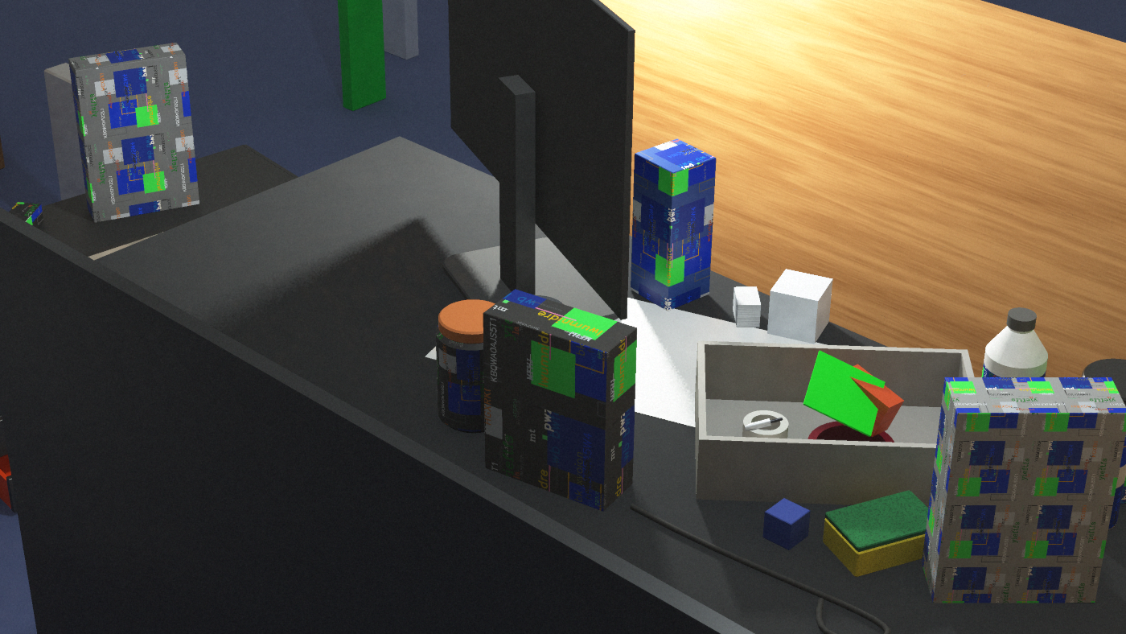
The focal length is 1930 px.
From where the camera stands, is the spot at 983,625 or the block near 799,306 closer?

spot at 983,625

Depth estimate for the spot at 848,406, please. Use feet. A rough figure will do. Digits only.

7

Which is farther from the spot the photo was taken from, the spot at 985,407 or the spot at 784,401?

spot at 784,401

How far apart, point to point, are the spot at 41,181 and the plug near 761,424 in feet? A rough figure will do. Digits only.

10

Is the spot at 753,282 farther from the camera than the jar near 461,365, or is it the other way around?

spot at 753,282

